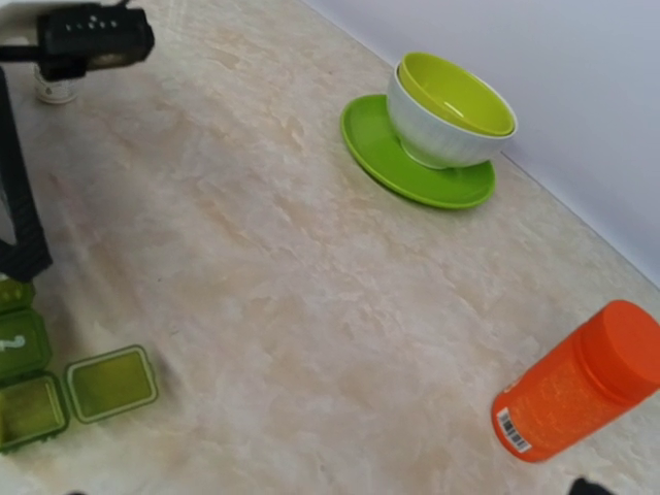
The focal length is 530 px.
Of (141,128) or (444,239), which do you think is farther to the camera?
(444,239)

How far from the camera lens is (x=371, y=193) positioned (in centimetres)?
42.2

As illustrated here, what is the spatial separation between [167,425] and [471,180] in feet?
1.11

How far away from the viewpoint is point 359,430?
28.1 centimetres

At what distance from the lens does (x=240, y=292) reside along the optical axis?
1.041 ft

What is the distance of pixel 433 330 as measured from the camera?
0.35 metres

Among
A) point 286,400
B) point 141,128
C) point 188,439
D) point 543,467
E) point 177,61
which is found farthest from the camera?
point 177,61

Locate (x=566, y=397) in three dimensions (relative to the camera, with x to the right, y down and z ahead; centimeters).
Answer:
(12.8, 7.9, 25.9)

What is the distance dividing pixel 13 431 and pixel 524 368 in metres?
0.31

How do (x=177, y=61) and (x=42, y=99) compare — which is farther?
(x=177, y=61)

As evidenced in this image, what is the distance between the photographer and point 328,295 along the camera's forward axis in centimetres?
33.8

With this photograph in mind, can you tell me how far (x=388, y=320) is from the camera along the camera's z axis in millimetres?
341

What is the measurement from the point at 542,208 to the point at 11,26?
0.47 metres

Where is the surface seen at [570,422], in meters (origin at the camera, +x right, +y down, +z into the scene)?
(0.133, 0.095, 0.262)

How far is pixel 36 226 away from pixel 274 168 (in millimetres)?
235

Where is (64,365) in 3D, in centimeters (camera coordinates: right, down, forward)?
(-13.3, 6.0, 24.9)

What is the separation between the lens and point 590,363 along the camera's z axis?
0.24 metres

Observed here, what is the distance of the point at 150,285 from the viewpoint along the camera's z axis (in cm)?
29.9

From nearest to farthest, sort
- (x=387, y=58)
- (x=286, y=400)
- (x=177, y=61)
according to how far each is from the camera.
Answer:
(x=286, y=400) → (x=177, y=61) → (x=387, y=58)

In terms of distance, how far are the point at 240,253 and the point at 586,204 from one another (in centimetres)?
39.3

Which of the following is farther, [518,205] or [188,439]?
[518,205]

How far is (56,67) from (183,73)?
0.24 meters

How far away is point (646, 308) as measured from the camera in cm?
45.1
